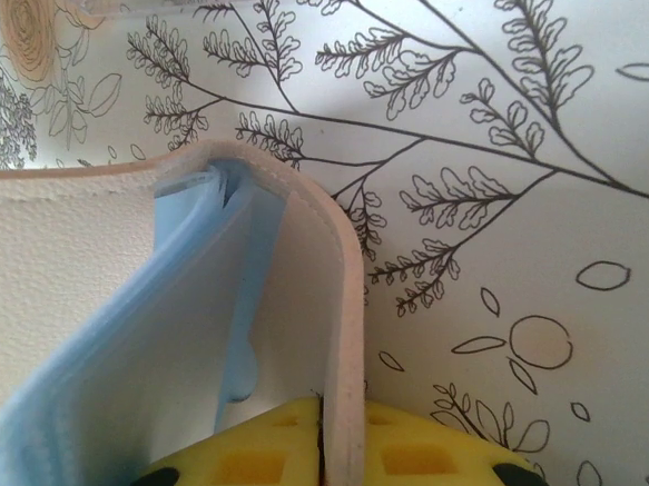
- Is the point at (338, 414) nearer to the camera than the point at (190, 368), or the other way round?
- Going with the point at (338, 414).
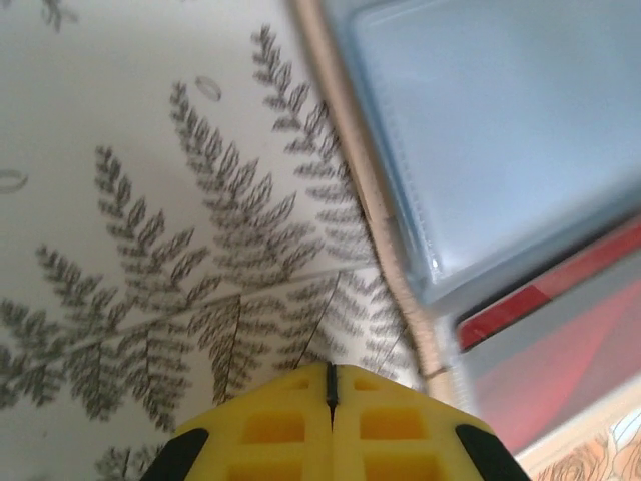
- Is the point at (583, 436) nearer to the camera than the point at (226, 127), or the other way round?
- Going with the point at (226, 127).
